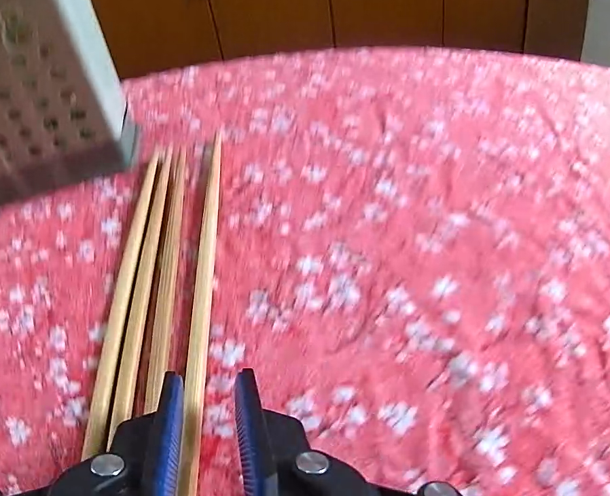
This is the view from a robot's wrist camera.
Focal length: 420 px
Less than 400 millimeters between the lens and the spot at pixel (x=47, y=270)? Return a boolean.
True
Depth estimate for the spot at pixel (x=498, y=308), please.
Roughly 164 millimeters from the viewpoint.
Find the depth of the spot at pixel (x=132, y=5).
Maybe 1072 millimeters.
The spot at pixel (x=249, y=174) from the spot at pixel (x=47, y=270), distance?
roughly 120 millimeters
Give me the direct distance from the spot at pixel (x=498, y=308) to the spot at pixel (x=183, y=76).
About 292 millimeters apart.
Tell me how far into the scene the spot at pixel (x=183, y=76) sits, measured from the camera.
I'd estimate 321 millimeters.
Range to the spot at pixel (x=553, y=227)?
The spot at pixel (x=553, y=227) sits about 194 millimeters away.
